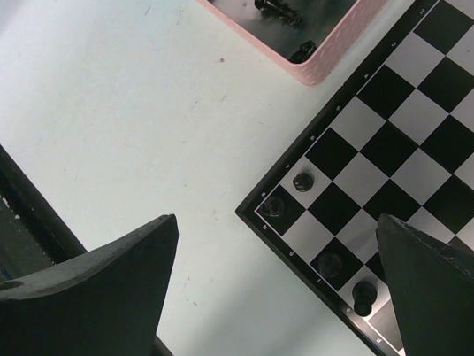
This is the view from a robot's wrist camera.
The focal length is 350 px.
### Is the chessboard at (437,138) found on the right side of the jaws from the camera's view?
Yes

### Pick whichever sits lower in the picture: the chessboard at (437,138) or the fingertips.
The fingertips

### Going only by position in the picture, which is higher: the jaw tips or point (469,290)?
The jaw tips

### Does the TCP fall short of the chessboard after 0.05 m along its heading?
Yes

